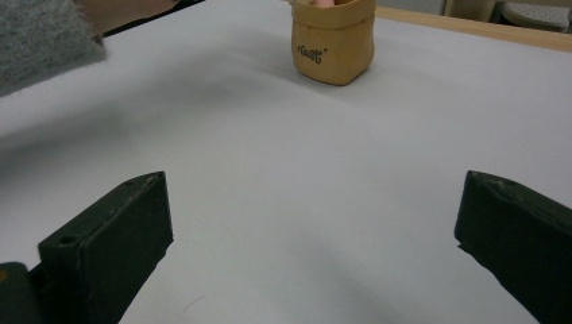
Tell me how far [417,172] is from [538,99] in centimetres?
13.5

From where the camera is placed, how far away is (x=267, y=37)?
414 millimetres

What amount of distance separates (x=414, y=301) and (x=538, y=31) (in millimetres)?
399

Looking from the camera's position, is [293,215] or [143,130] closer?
[293,215]

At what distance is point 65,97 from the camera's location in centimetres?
35.9

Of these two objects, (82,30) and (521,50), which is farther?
(521,50)

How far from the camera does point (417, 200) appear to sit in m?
0.18

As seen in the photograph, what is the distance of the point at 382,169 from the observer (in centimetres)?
20.5

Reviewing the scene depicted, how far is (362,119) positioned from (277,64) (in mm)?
148

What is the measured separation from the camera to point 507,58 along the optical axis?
0.29 m

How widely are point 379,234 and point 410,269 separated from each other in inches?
0.98

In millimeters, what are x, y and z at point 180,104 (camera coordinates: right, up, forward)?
(-112, 60, 310)

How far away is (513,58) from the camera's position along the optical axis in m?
0.29

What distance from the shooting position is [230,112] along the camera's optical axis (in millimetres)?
285

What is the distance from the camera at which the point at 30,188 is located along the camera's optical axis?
0.24m

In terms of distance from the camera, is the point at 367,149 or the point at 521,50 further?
the point at 521,50

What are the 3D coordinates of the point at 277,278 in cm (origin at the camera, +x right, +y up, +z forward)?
(-0.4, -6.3, 15.9)
